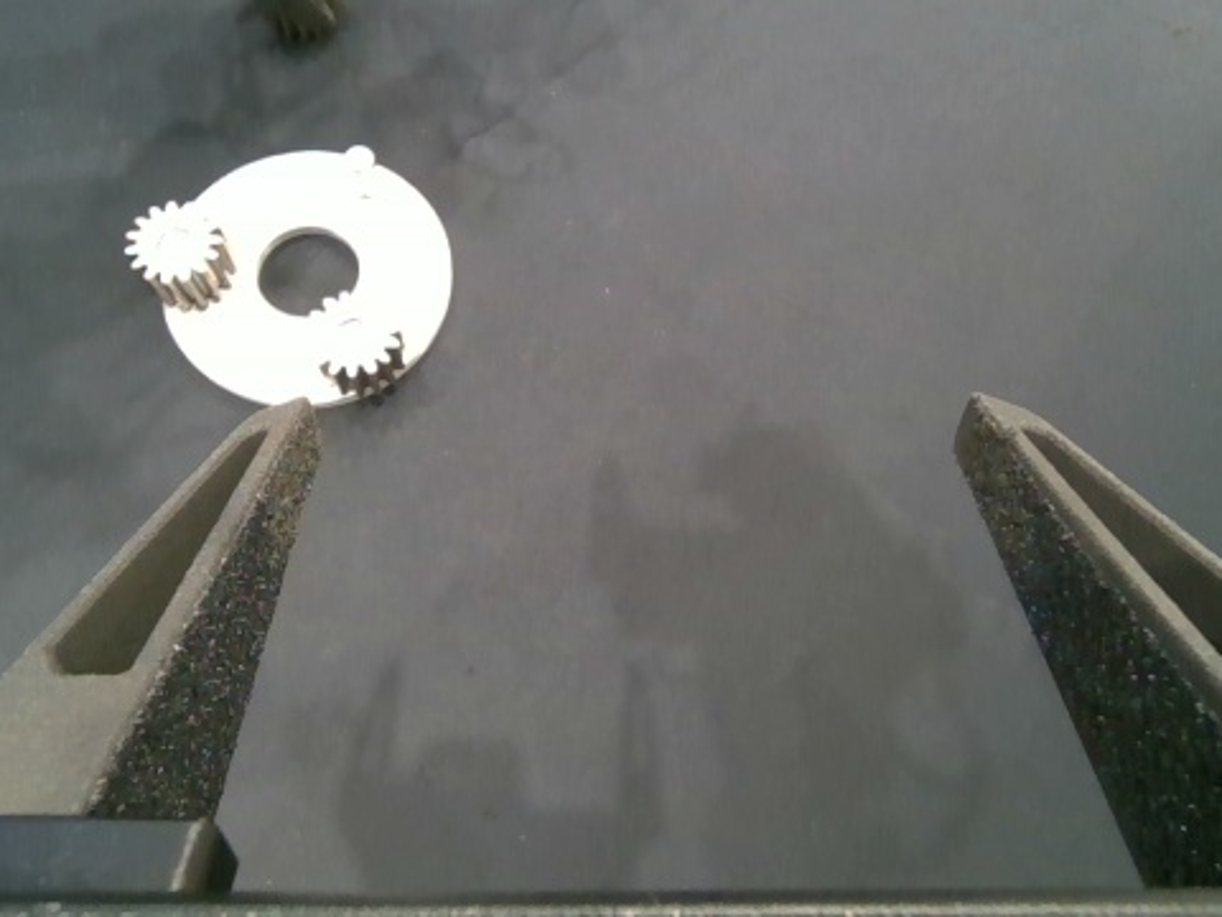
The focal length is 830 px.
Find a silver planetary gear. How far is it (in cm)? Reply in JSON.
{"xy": [179, 245], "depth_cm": 38.2}
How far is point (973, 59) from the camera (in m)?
0.482
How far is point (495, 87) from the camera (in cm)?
45.0
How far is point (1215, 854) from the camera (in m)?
0.074
